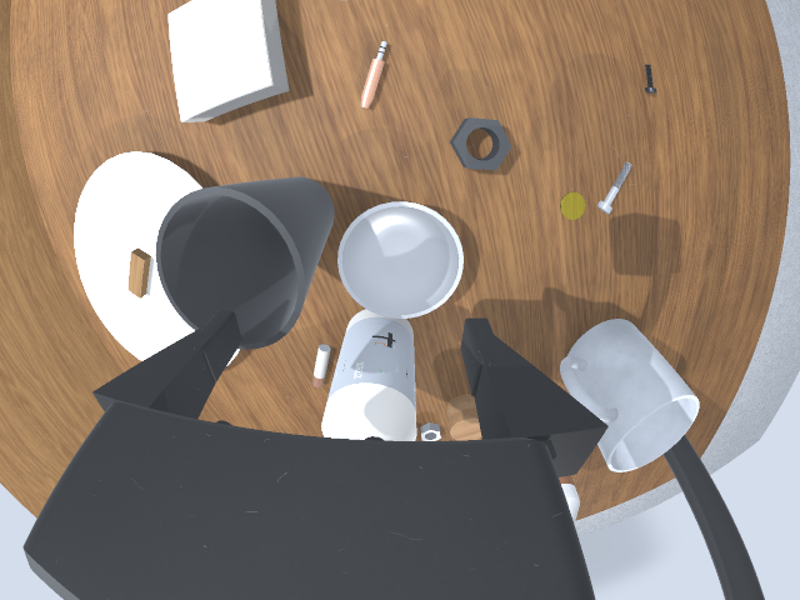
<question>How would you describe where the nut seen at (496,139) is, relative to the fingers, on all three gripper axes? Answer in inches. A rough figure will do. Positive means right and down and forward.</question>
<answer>[3, -3, 4]</answer>
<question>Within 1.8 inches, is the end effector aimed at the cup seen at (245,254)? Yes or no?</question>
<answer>No</answer>
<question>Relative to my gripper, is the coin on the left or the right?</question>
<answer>right</answer>
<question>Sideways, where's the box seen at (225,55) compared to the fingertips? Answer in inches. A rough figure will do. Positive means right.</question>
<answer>-3</answer>
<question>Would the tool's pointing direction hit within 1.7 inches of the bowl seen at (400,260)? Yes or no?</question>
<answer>Yes</answer>
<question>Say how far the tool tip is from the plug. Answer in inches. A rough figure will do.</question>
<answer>6</answer>
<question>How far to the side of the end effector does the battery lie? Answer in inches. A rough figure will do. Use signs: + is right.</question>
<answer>-2</answer>
